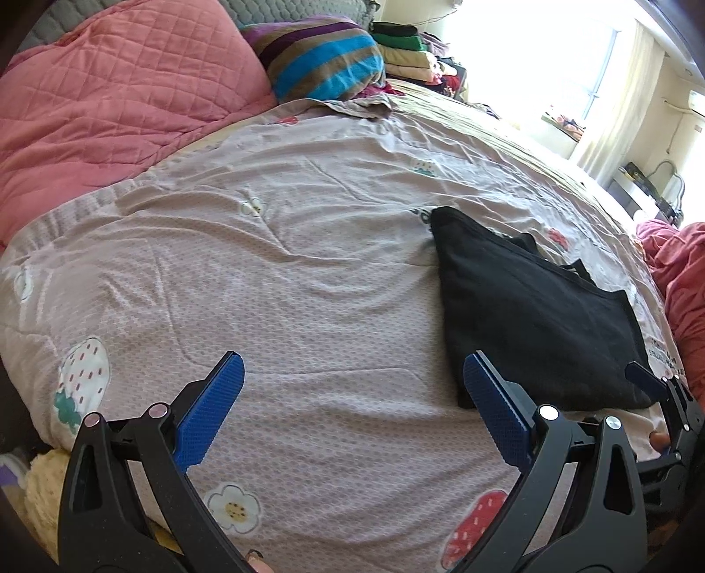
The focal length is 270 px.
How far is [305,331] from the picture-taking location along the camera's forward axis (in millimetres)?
186

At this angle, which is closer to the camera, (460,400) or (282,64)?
(460,400)

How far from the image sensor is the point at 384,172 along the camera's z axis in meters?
0.376

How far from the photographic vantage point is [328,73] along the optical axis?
521mm

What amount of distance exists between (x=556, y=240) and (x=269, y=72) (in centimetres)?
72.6

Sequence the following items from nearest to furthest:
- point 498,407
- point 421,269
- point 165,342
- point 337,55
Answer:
point 498,407, point 165,342, point 421,269, point 337,55

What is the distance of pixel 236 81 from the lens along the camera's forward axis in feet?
1.349

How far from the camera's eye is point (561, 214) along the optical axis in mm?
492

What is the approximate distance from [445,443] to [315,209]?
0.823ft

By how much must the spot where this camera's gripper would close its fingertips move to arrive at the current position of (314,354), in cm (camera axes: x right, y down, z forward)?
(-2.5, 1.4, 4.5)

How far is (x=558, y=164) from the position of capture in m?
1.051

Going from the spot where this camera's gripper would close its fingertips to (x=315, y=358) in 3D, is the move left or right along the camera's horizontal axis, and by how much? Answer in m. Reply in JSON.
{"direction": "left", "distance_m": 0.024}

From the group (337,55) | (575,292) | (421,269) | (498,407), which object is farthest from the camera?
(337,55)

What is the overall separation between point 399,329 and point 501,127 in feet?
4.900

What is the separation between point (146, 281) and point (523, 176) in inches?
30.40

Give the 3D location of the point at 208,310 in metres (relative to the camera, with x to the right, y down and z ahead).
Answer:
(-0.104, 0.022, 0.177)

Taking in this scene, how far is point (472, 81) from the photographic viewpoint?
1945 mm

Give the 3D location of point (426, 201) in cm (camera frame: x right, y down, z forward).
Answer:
(10.1, -10.8, 35.0)

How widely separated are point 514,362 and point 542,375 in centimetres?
3.2

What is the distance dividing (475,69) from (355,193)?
276.5cm

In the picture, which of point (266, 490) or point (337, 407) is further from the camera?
point (337, 407)

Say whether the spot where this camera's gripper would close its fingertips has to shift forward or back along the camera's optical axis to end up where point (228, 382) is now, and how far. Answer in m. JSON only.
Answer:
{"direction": "back", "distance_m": 0.036}

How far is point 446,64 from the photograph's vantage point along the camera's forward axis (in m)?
1.526

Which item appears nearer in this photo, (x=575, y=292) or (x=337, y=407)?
(x=337, y=407)

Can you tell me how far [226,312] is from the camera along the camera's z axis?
0.591 feet

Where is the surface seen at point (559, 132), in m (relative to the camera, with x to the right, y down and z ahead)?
(2.147, -1.535, 1.867)

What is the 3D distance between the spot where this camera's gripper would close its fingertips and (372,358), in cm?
5.4
